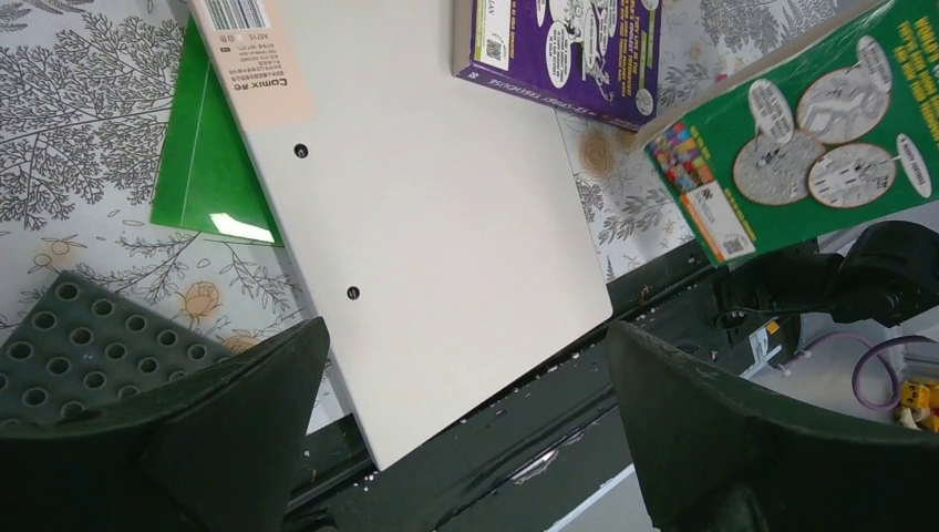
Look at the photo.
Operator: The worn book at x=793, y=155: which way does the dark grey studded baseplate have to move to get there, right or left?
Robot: Right
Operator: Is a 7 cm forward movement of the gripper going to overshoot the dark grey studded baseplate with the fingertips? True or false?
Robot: True
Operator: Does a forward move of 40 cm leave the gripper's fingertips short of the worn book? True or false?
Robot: False
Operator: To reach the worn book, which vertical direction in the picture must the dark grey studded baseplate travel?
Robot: Up
